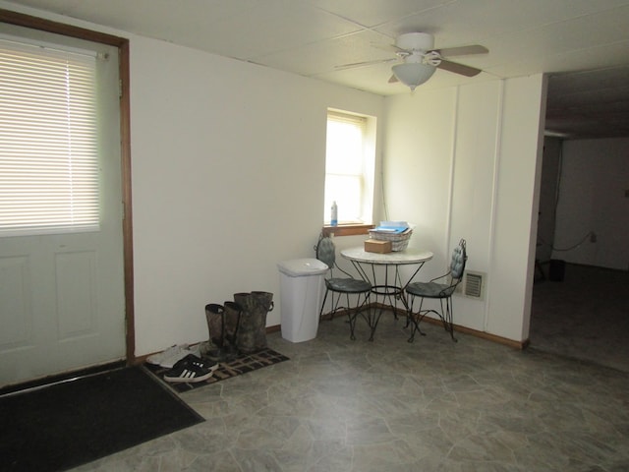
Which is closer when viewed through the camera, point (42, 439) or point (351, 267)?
point (42, 439)

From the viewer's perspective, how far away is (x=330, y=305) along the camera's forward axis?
14.8 ft

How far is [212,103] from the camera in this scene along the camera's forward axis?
3396 millimetres

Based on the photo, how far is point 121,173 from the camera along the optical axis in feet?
9.93

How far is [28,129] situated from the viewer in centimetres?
266

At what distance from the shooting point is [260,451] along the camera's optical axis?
2213 millimetres

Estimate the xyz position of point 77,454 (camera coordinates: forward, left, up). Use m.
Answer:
(2.14, 1.17, -1.08)

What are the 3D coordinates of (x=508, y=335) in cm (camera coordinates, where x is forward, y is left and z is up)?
(386, -174, -89)

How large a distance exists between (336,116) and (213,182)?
1680 mm

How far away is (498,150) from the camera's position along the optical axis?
3.86 meters

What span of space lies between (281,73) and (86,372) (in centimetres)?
283

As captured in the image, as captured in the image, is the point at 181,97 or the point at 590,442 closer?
the point at 590,442

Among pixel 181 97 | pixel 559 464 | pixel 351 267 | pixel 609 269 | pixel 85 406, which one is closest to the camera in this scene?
pixel 559 464

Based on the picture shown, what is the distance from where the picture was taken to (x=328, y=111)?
440cm

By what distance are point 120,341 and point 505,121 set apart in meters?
3.64

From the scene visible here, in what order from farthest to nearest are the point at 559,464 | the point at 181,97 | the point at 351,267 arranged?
the point at 351,267 > the point at 181,97 > the point at 559,464

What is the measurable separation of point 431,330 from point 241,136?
100 inches

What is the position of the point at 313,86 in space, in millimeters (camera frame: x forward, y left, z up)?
(4066, 14, 1411)

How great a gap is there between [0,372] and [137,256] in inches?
42.0

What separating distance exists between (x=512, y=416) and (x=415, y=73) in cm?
218

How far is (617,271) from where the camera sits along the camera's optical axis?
24.1ft

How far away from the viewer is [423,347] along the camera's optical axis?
373cm

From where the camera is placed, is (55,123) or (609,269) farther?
(609,269)
